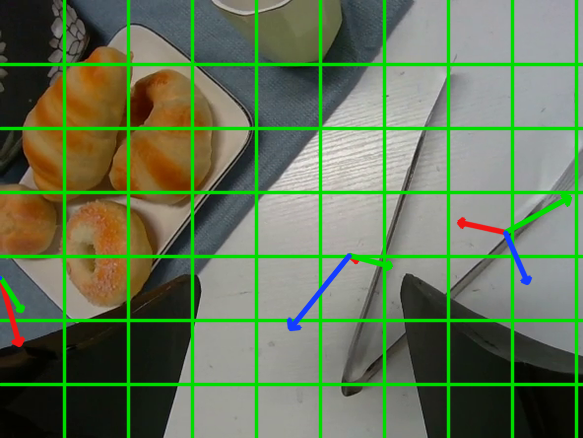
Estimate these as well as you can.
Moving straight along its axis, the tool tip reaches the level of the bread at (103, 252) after 0.11m.
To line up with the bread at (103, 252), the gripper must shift left.
